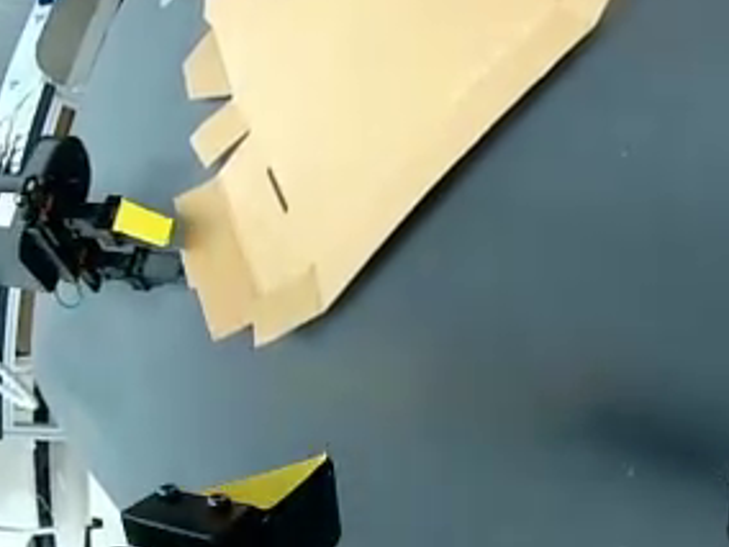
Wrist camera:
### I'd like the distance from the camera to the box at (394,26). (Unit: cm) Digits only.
30.9

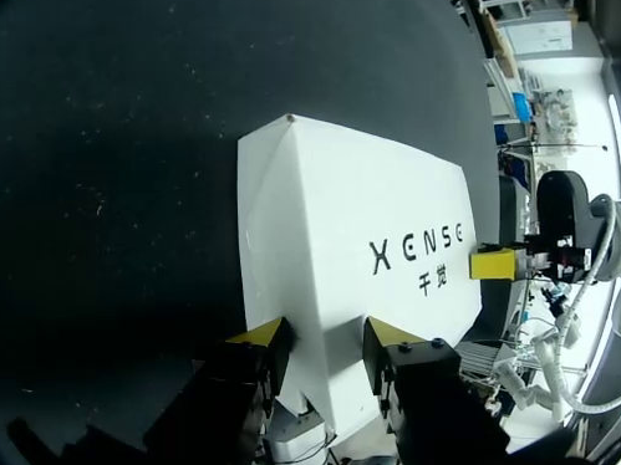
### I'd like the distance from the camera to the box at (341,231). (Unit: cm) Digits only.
10.9

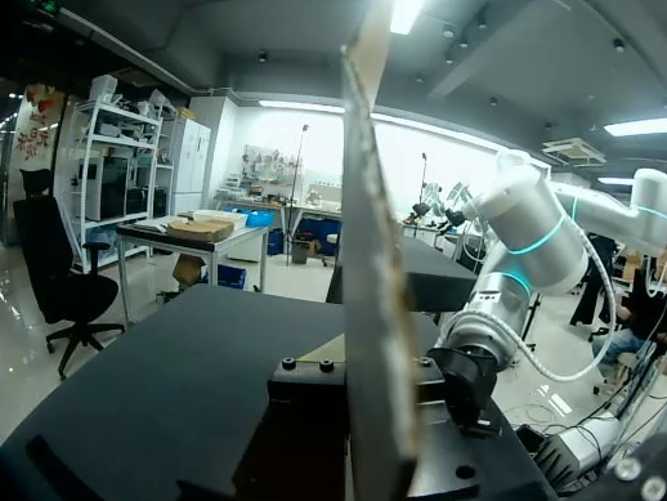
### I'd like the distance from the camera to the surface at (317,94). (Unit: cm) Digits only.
414.5

